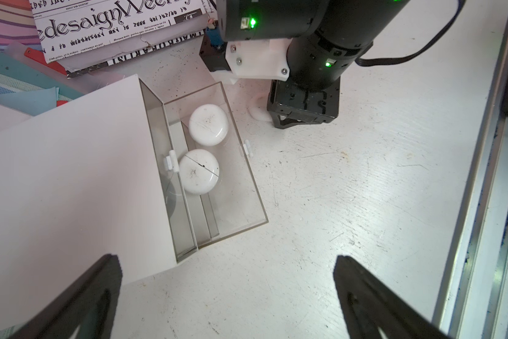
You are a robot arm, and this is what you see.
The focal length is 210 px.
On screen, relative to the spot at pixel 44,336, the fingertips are higher.
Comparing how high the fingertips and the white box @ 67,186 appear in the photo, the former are lower.
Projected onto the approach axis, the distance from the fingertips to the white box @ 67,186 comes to 7.8 centimetres.
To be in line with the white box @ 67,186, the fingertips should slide 14.0 centimetres left.
